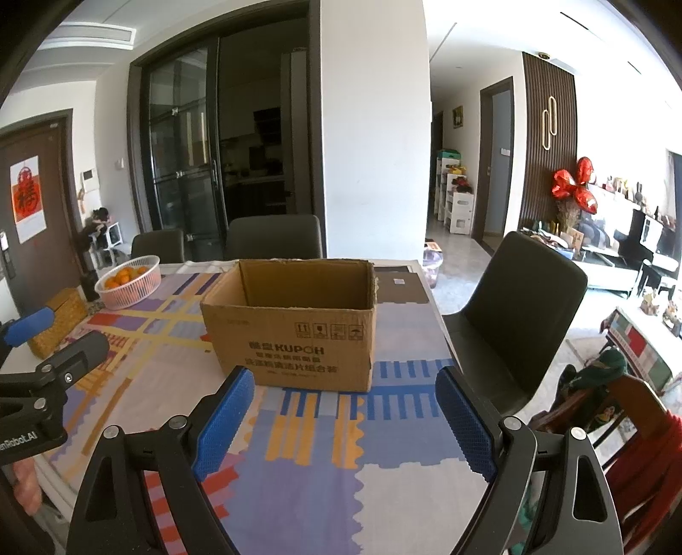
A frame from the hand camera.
### Who is nearer to the camera, pixel (504, 357) or pixel (474, 322)?
A) pixel (474, 322)
B) pixel (504, 357)
B)

### Is pixel (298, 339) located more distant from the camera compared to pixel (458, 268)?
A) No
B) Yes
A)

### What's the depth of pixel (275, 156) in this frame?
A) 3.18 metres
B) 1.58 metres
A)

### is pixel (458, 253) nearer to camera compared to pixel (456, 127)
A) No
B) Yes
B)

